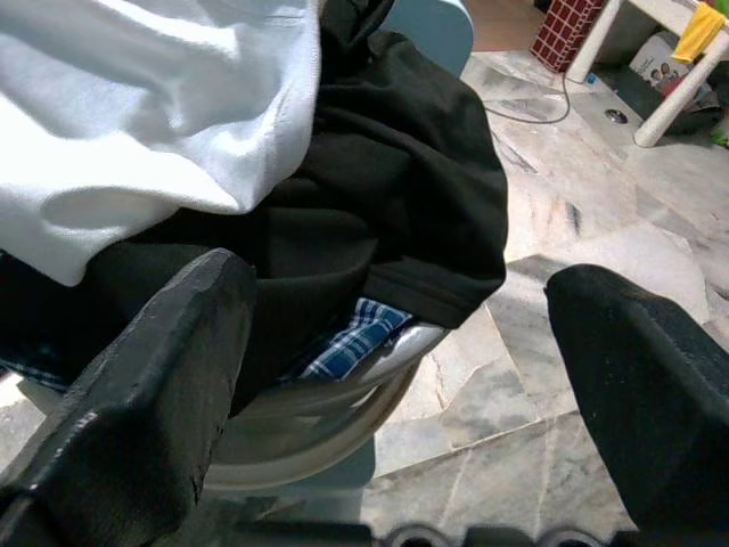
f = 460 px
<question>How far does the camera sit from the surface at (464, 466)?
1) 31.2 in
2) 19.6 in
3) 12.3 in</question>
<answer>1) 31.2 in</answer>
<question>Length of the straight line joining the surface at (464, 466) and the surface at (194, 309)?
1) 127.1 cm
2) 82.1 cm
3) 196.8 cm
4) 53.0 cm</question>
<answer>2) 82.1 cm</answer>
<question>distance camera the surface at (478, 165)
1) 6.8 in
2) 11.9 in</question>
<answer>2) 11.9 in</answer>
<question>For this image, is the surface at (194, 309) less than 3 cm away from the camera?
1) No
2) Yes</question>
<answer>1) No</answer>
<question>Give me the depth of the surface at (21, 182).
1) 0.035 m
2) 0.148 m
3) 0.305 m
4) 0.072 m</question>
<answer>2) 0.148 m</answer>
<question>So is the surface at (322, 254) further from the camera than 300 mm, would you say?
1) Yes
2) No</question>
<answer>2) No</answer>
